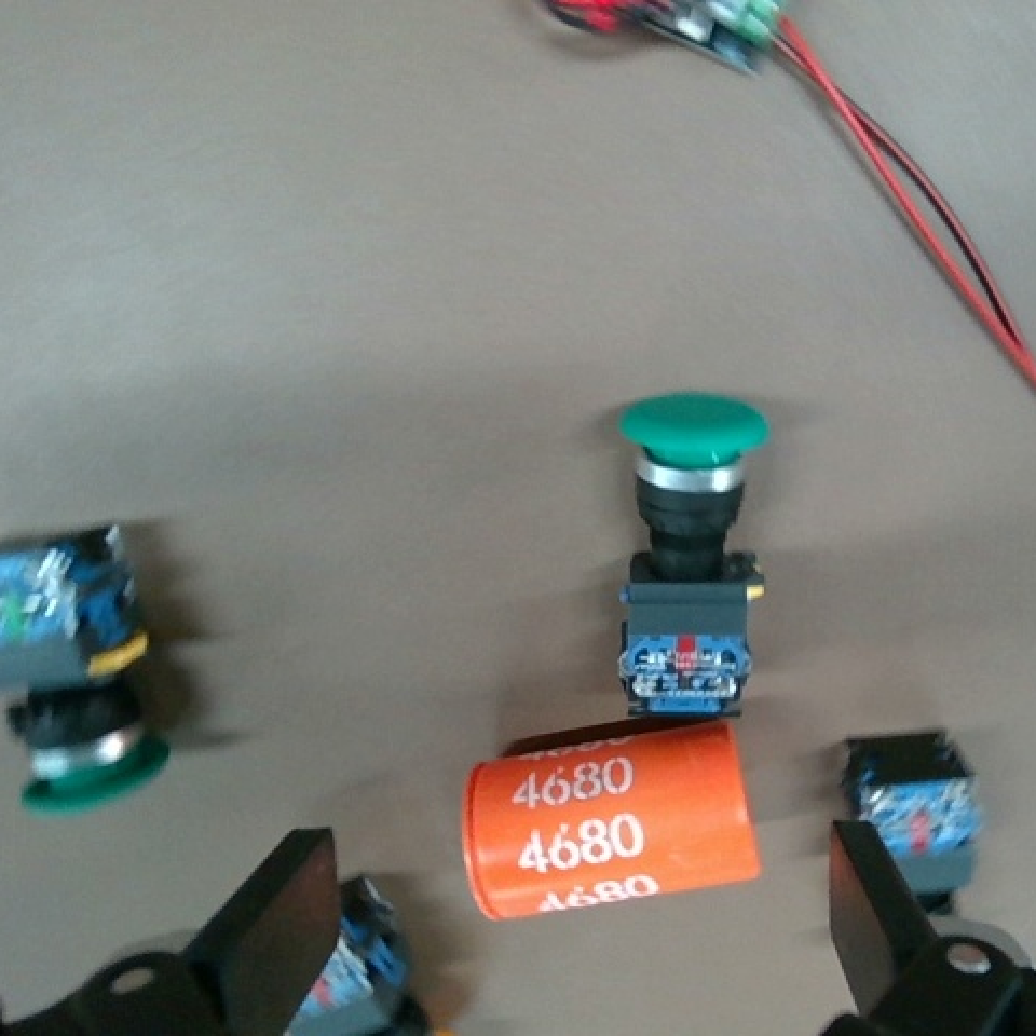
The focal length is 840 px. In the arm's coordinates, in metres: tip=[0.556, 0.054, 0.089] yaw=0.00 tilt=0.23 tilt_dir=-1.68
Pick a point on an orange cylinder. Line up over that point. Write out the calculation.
Orange cylinder: pixel (642, 814)
Where the gripper would land: (614, 631)
Gap right in the image ≈ 0.008 m
Gap up in the image ≈ -0.038 m
Image right, in the arm's axes = (cos(yaw), sin(yaw)) = (cos(0.00), sin(0.00)) = (1.000, 0.000)
Image up, in the arm's axes = (-sin(yaw), cos(yaw)) = (0.000, 1.000)
Move = gap right × image right + gap up × image up = 0.008 × (1.000, 0.000) + (-0.038) × (0.000, 1.000) = (0.008, -0.038) m
New position = tip + move = (0.556, 0.054) + (0.008, -0.038) = (0.564, 0.016) m
Distance to move = √(0.008² + (-0.038)²) = 0.039 m
Lined up to begin with (within 0.02 m)? 0.039 ≥ 0.02, so no
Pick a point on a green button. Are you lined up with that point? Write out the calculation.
Green button: pixel (685, 430)
Where the gripper would land: (614, 631)
Gap right in the image ≈ 0.021 m
Gap up in the image ≈ 0.068 m
Image right, in the arm's axes = (cos(yaw), sin(yaw)) = (cos(0.00), sin(0.00)) = (1.000, 0.000)
Image up, in the arm's axes = (-sin(yaw), cos(yaw)) = (0.000, 1.000)
Move = gap right × image right + gap up × image up = 0.021 × (1.000, 0.000) + 0.068 × (0.000, 1.000) = (0.021, 0.068) m
New position = tip + move = (0.556, 0.054) + (0.021, 0.068) = (0.577, 0.122) m
Distance to move = √(0.021² + 0.068²) = 0.071 m
Lined up (within 0.02 m)? 0.071 ≥ 0.02, so no
